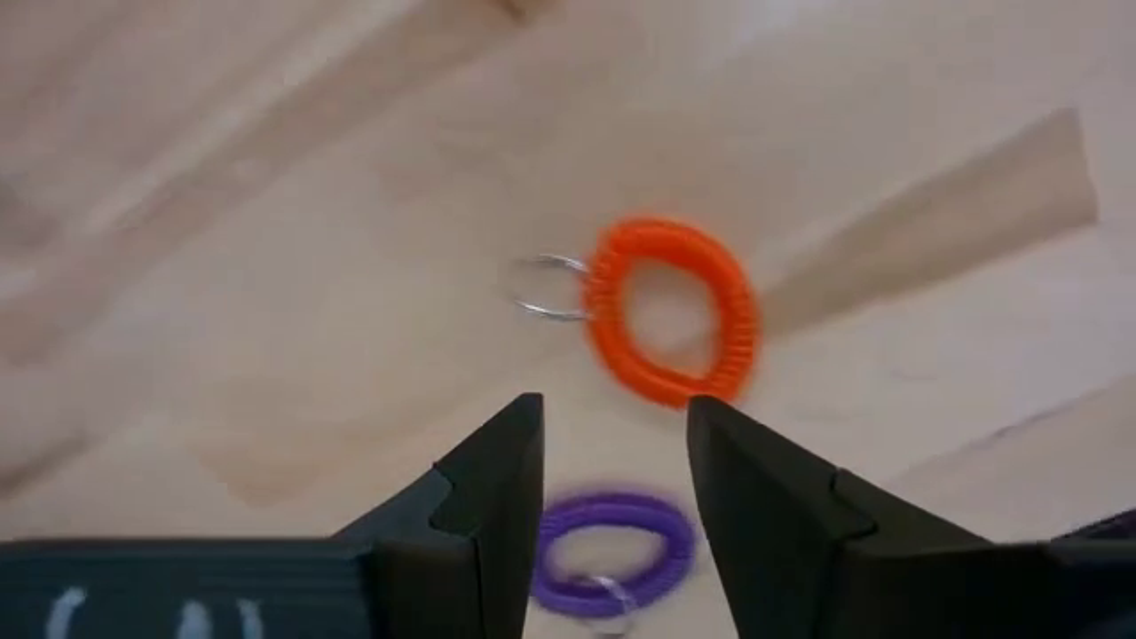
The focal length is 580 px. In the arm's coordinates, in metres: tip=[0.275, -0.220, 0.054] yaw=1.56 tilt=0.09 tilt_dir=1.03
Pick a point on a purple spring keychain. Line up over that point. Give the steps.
Purple spring keychain: pixel (574, 597)
Going straight down, the gripper lands at: (595, 318)
Gap right in the image ≈ -0.007 m
Gap up in the image ≈ -0.107 m
Image right, in the arm's axes = (cos(yaw), sin(yaw)) = (cos(1.56), sin(1.56)) = (0.011, 1.000)
Image up, in the arm's axes = (-sin(yaw), cos(yaw)) = (-1.000, 0.011)
Move = gap right * image right + gap up * image up = -0.007 * (0.011, 1.000) + (-0.107) * (-1.000, 0.011) = (0.107, -0.008) m
Target = tip + move = (0.275, -0.220) + (0.107, -0.008) = (0.382, -0.228) m
Distance to move = sqrt(0.107^2 + (-0.008)^2) = 0.107 m
Already lined up (within 0.02 m)? 0.107 >= 0.02, so no
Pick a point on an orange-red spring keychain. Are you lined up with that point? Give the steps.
Orange-red spring keychain: pixel (645, 238)
Going straight down, the gripper lands at: (595, 318)
Gap right in the image ≈ 0.013 m
Gap up in the image ≈ 0.022 m
Image right, in the arm's axes = (cos(yaw), sin(yaw)) = (cos(1.56), sin(1.56)) = (0.011, 1.000)
Image up, in the arm's axes = (-sin(yaw), cos(yaw)) = (-1.000, 0.011)
Move = gap right * image right + gap up * image up = 0.013 * (0.011, 1.000) + 0.022 * (-1.000, 0.011) = (-0.022, 0.013) m
Target = tip + move = (0.275, -0.220) + (-0.022, 0.013) = (0.253, -0.207) m
Distance to move = sqrt((-0.022)^2 + 0.013^2) = 0.026 m
Lined up (within 0.02 m)? 0.026 >= 0.02, so no
